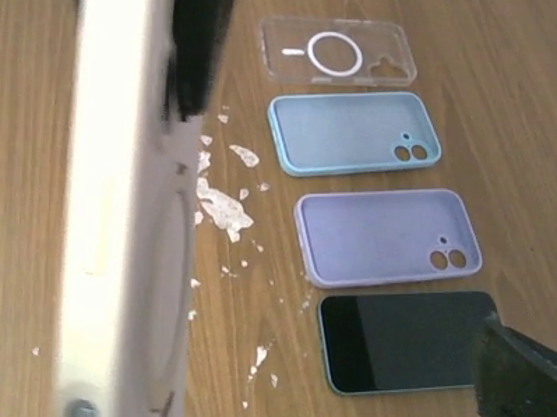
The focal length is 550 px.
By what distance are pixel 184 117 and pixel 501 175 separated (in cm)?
46.7

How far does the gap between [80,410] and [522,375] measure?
69 mm

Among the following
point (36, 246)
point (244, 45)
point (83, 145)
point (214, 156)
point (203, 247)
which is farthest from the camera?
point (244, 45)

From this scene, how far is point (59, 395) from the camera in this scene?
0.088 m

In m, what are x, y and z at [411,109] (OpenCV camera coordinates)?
(0.122, -0.093, 0.518)

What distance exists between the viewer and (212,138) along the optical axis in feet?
1.493

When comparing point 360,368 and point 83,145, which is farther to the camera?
point 360,368

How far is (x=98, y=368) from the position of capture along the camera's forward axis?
88 mm

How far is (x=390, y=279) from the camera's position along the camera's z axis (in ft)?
1.435

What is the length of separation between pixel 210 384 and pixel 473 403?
0.644 feet

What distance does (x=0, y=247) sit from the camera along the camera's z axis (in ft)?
1.223

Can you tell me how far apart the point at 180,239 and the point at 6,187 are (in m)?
0.323

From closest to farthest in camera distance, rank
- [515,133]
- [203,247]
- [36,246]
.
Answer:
[36,246]
[203,247]
[515,133]

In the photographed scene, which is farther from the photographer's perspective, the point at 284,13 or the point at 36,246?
the point at 284,13

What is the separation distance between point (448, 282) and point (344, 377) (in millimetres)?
126

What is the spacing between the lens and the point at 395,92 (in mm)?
527

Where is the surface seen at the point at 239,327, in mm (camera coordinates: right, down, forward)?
(-29, 85, 399)

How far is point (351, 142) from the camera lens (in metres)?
0.484

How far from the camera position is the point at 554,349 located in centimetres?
46.3

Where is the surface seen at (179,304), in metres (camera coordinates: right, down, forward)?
(-0.024, 0.023, 0.130)

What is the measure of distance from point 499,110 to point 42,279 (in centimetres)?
44.9

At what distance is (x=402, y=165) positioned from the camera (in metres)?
0.488
